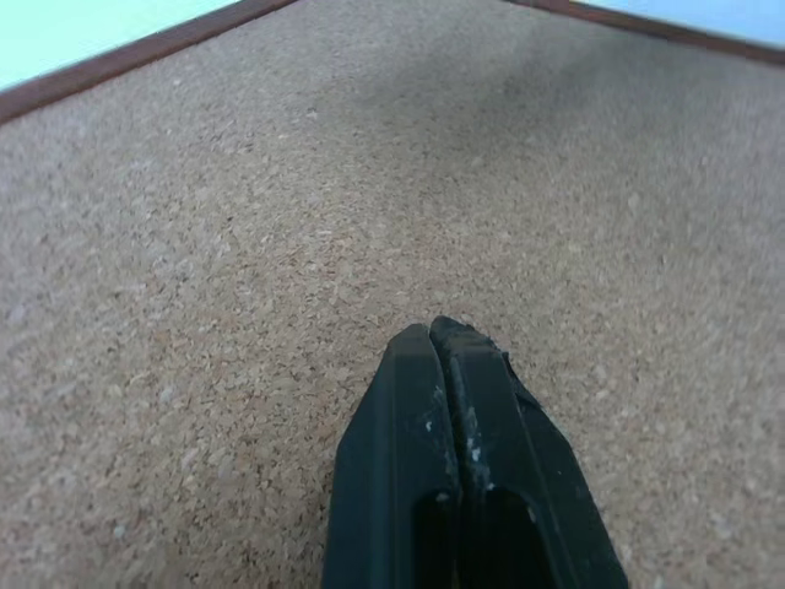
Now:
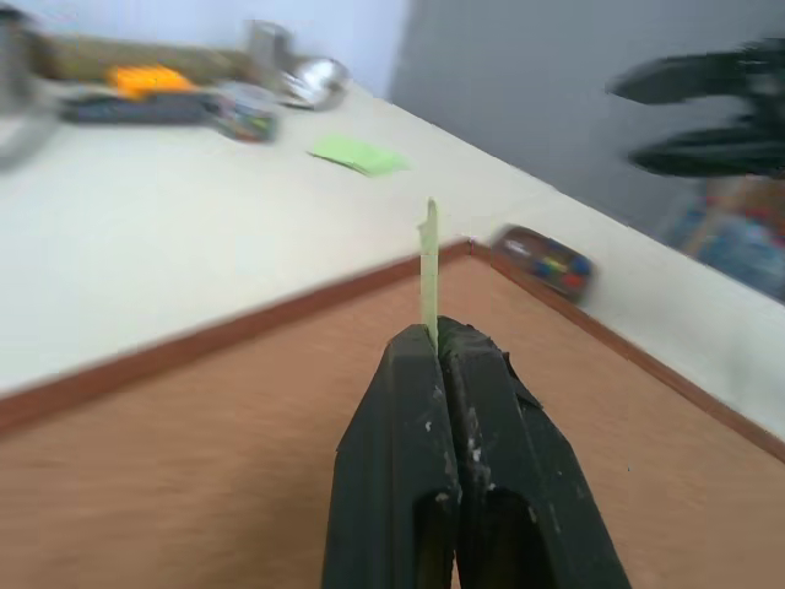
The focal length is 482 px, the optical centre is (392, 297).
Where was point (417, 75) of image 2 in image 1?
out of view
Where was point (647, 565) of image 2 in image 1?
[666, 187]
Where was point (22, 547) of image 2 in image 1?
out of view
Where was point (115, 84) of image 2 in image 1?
out of view
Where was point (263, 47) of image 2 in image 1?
out of view
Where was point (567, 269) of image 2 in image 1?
out of view
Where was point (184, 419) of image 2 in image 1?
[27, 165]
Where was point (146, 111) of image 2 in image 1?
out of view
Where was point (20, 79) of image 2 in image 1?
out of view
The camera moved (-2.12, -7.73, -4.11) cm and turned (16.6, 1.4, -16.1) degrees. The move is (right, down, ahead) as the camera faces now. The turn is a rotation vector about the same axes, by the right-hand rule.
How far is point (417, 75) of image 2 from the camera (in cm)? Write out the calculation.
Match in image 1: out of view, so can't triangulate
Depth ~ 85.3 cm
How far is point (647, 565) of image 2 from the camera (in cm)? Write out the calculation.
Match in image 1: (666, 187)
Lens distortion: small
Without the rotation = (666, 187) rotated by (-16.6, -1.4, 16.1) degrees = (650, 404)
Shift in y = 404 - 565 = -161 px
Pixels from centre = 404 - 297 = 107 px
Depth = (focal length * move down - pixels from centre * move ahead) / shift = (482 * (-7.73) - 107 * (-4.11)) / (-161) = (-3725.86 - (-439.77)) / (-161) = -3286.09 / (-161) = 20.4 cm
